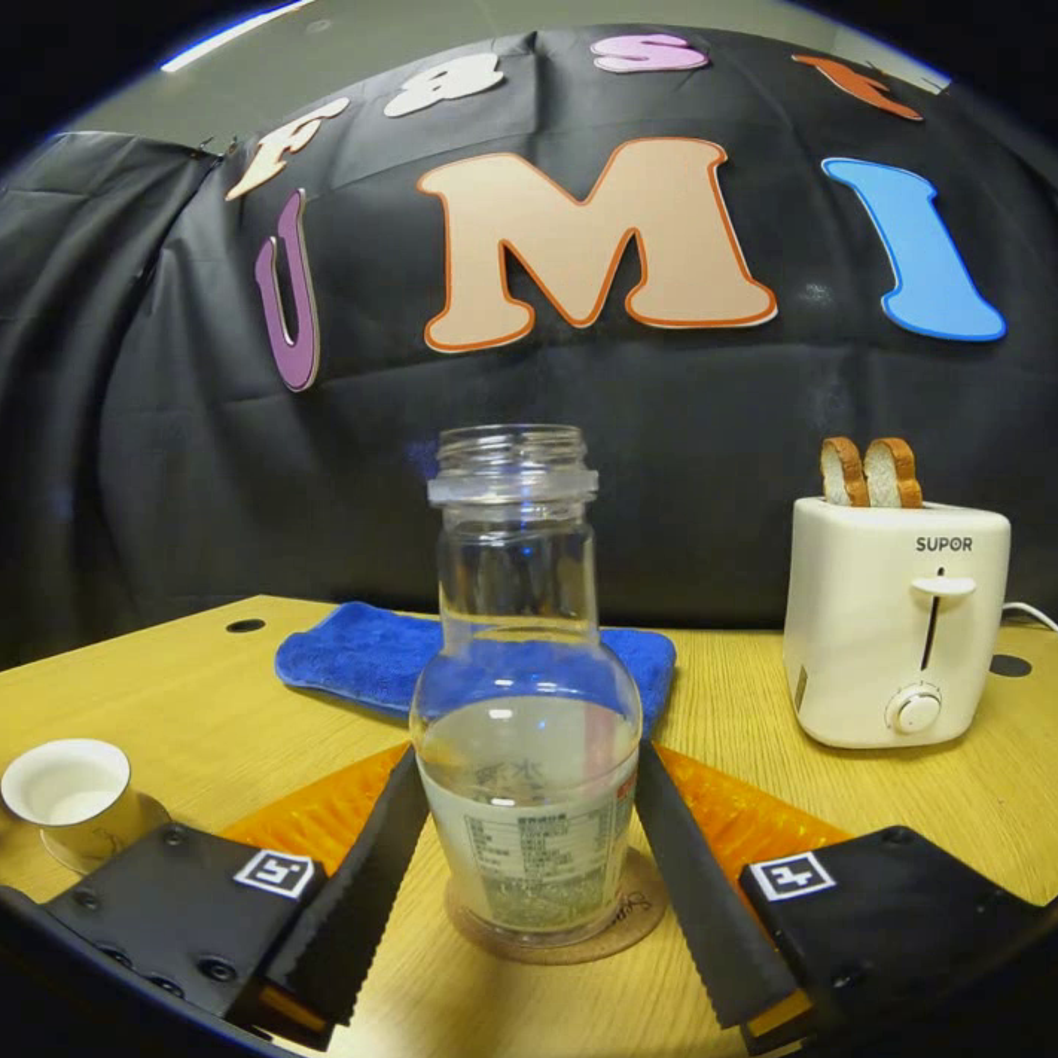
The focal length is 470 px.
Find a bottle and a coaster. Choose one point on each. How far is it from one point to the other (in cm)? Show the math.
Bottle: at (527, 716), depth ≈ 9.8 cm
Coaster: at (640, 890), depth ≈ 14.8 cm
Difference in the image plane ≈ 12.9 cm
Depth difference = 14.8 - 9.8 = 5.0 cm
Straight-line distance = √(difference in the image plane² + depth difference²) = √(12.9² + 5.0²) = 13.8 cm
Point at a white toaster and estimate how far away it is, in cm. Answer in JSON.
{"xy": [898, 570], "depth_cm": 20.1}
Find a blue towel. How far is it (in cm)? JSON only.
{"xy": [362, 652], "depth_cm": 37.5}
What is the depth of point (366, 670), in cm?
32.4
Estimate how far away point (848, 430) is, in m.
0.374
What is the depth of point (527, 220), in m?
0.402
